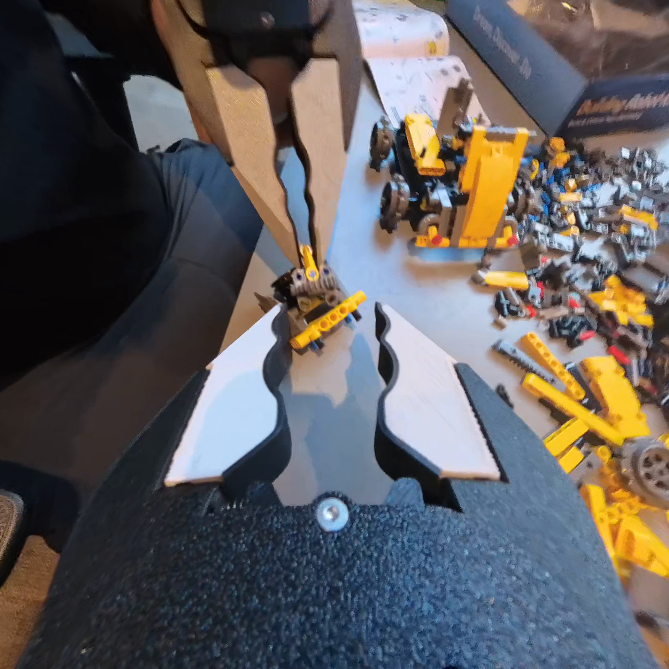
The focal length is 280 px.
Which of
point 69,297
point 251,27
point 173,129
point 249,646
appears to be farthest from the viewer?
point 173,129

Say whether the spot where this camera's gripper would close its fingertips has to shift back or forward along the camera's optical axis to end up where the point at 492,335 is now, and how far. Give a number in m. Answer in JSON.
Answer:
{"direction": "forward", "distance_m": 0.068}

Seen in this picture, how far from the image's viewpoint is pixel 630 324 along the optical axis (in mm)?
230

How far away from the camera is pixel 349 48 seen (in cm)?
14.1

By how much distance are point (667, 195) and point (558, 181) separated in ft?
0.371

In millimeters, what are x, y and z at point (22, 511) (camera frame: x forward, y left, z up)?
(185, 206, -117)

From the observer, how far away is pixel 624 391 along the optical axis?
0.667 ft

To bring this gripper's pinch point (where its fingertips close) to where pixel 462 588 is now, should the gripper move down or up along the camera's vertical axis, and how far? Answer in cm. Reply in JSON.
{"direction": "down", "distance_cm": 5.3}

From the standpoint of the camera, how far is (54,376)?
0.252 meters

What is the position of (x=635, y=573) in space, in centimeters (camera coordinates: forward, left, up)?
(15.2, -16.2, -12.9)

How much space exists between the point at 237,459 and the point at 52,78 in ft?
1.109

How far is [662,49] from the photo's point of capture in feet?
0.973

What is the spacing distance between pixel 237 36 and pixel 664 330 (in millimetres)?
359

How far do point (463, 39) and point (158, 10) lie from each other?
45.3 centimetres

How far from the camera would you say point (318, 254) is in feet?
0.553

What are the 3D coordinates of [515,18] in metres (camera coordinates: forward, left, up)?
(0.342, -0.220, 0.384)

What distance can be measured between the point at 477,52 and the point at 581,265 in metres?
0.380

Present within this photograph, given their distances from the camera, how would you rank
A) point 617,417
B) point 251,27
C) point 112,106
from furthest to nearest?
point 112,106
point 617,417
point 251,27

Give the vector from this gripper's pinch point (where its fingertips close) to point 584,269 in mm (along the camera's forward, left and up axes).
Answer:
(102, -227, 45)

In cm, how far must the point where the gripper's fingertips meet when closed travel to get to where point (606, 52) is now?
43.3

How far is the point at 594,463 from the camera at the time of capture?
0.180 metres

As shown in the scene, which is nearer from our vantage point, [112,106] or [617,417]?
[617,417]

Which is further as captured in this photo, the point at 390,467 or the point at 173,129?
the point at 173,129

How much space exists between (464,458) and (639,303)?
0.295m

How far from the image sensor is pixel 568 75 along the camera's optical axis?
0.992 ft

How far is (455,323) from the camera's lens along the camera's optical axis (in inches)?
8.75

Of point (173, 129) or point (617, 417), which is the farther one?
point (173, 129)
